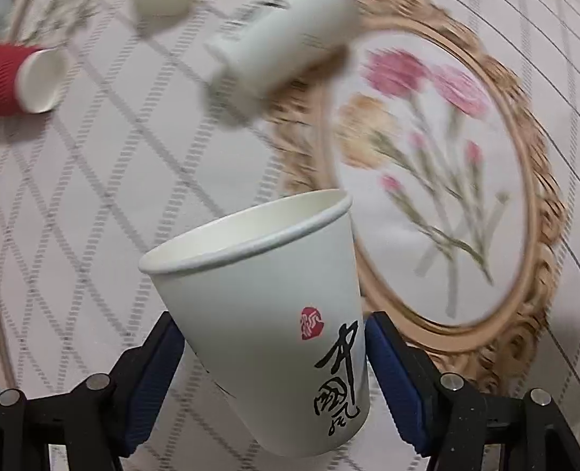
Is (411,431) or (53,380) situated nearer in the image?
(411,431)

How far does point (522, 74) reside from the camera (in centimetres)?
20.3

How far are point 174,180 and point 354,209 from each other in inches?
4.90

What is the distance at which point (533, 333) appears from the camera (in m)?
0.185

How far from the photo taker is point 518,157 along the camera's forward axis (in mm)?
198

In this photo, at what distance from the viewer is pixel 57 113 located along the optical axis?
0.238 meters

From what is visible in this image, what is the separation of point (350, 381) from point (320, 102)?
18.1cm

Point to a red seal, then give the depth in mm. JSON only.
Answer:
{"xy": [311, 323], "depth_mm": 88}

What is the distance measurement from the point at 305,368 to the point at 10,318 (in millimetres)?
307

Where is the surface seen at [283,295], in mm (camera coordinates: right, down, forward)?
(-1, 15, 82)

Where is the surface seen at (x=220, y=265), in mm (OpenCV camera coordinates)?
(-17, 7, 77)

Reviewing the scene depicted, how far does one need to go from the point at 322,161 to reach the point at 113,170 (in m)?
0.158

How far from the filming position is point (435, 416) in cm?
6.5

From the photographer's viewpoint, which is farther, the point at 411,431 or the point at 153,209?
the point at 153,209

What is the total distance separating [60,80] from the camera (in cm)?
23.5

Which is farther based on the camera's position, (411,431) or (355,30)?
(355,30)

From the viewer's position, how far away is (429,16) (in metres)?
0.214

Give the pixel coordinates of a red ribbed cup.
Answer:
(4, 80)

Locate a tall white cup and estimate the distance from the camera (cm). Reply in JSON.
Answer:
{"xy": [287, 32], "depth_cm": 16.8}

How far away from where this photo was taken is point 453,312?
194 millimetres
